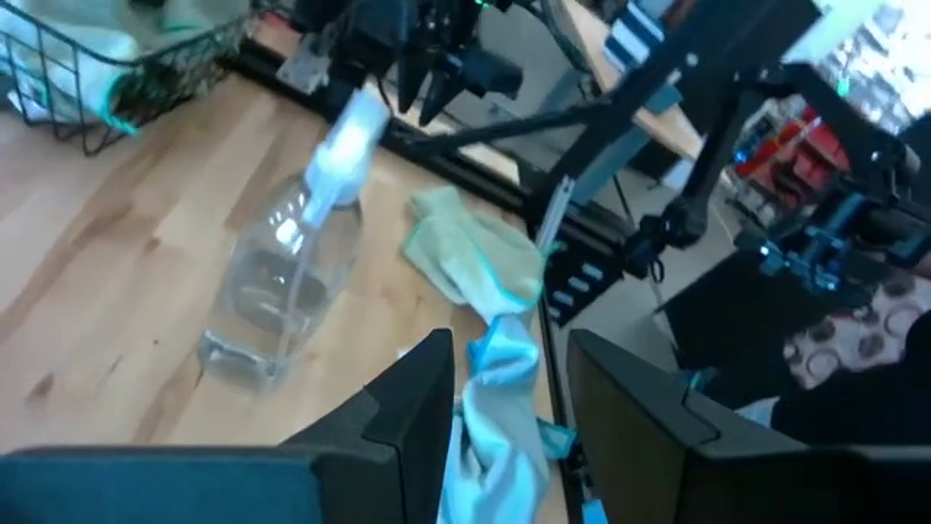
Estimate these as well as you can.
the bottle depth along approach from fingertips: 17.4 centimetres
